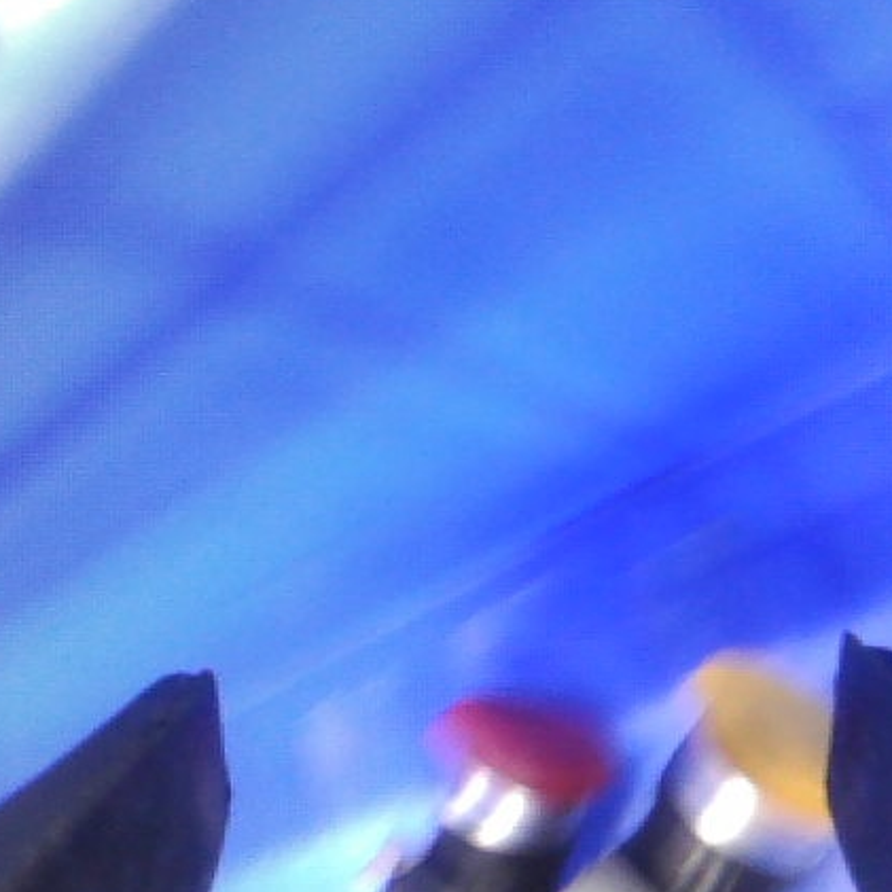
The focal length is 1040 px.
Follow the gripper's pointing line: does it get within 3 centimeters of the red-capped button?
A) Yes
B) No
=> B
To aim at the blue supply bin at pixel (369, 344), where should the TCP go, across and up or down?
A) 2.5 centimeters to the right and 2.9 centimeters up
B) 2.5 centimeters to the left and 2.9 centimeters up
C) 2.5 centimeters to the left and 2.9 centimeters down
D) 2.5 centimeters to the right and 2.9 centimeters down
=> B
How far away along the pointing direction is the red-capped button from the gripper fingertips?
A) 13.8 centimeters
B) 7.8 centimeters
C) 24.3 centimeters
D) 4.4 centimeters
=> B
